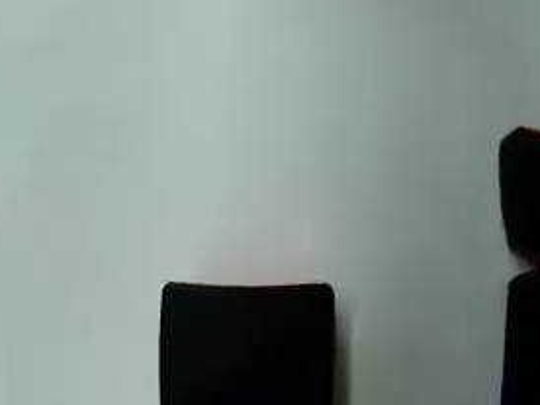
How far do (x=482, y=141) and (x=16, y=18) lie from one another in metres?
0.26

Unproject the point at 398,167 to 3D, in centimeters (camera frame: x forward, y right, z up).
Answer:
(15.3, 4.9, 1.4)

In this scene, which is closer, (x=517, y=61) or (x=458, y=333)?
(x=458, y=333)

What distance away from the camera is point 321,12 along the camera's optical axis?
0.591 ft

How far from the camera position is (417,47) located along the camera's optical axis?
0.17 metres

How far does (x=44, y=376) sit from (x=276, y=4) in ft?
0.63

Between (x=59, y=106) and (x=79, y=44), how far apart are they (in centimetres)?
3.9

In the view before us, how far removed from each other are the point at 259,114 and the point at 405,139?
5.9cm

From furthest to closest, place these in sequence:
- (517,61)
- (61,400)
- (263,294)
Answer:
(517,61) → (61,400) → (263,294)

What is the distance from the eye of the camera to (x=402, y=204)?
14.8cm

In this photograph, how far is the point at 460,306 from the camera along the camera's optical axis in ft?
0.44

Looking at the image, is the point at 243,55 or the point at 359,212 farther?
the point at 243,55

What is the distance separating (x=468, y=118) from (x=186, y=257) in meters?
0.13

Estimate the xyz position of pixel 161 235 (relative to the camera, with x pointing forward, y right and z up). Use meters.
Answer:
(0.149, -0.040, -0.012)

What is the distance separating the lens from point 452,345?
0.428 ft

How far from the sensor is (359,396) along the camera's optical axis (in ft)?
0.42

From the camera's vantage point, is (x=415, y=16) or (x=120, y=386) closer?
(x=120, y=386)

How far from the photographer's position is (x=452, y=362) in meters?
0.13

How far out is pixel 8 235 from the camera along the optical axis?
154 mm

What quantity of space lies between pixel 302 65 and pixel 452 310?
114mm

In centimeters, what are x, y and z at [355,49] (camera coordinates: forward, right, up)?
(17.2, 3.8, 6.7)

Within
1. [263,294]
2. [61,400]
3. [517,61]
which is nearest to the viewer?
[263,294]

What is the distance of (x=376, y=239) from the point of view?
0.14 m
